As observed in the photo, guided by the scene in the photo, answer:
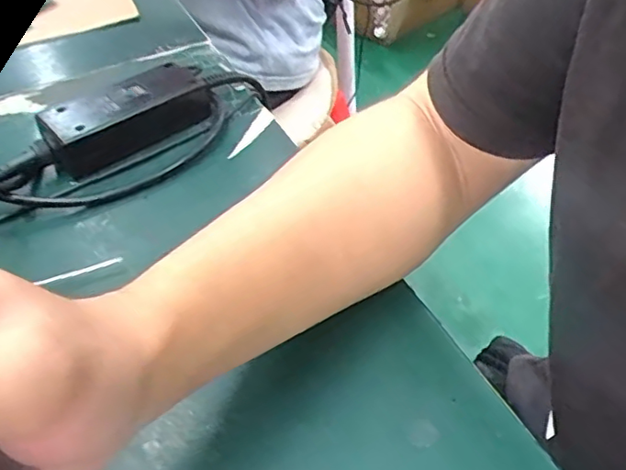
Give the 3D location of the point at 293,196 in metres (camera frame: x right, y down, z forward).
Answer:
(-0.009, -0.018, 0.282)

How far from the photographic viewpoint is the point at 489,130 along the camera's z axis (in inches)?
12.47

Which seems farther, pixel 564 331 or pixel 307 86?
pixel 307 86

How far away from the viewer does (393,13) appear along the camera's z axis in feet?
6.395

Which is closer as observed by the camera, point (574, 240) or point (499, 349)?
point (574, 240)

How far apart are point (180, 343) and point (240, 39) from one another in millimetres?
705

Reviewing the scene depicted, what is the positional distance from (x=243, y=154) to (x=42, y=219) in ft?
0.467

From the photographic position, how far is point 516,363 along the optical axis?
0.477 meters

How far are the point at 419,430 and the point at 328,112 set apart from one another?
74.5 cm

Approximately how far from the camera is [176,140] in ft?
1.453

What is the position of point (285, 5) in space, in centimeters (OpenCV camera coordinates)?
(-3.9, -32.9, 85.7)

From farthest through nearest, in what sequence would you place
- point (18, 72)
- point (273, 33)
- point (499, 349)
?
point (273, 33)
point (18, 72)
point (499, 349)

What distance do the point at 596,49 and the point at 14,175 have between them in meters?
0.352

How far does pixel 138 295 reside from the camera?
20.8 centimetres

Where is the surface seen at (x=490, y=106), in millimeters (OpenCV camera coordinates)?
(92, -66, 310)

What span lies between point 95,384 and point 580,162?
23.6cm

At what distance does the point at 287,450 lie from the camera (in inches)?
10.47

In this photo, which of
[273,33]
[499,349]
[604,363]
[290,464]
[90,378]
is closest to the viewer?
[90,378]

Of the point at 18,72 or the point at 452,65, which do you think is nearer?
the point at 452,65

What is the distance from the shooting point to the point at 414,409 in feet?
0.908

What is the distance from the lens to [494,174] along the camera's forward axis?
13.41 inches

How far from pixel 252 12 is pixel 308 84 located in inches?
6.21

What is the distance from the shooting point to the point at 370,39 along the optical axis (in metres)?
1.875
